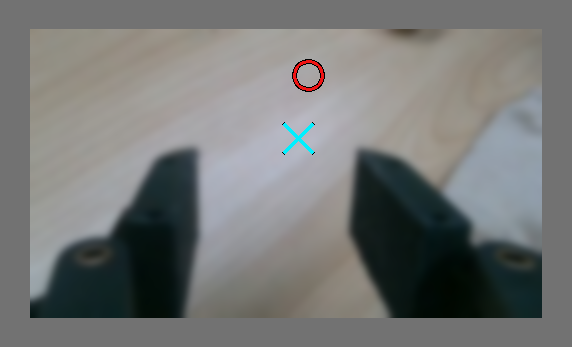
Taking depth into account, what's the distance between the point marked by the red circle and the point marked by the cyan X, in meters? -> around 0.037m
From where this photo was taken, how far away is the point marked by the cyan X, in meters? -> around 0.177m
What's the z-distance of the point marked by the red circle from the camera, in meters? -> around 0.198m
